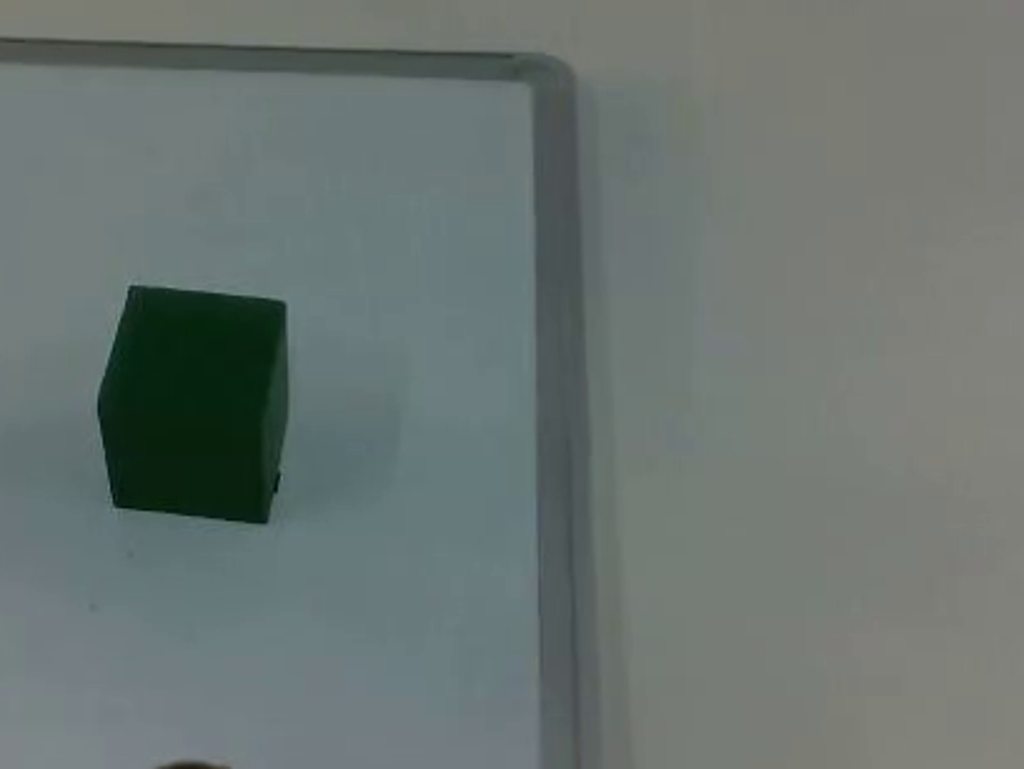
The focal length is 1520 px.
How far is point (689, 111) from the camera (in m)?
0.599
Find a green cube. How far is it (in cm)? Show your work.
Location: (196, 376)
Edge pixels: (181, 512), (205, 293)
Apparent size = √((205 - 181)² + (512 - 293)²) = 220 px
Real size ≈ 6.8 cm
Depth = focal length × real size / apparent size = 1520 × 6.8 / 220 = 47.0 cm
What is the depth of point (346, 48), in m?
0.632
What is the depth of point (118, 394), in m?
0.440
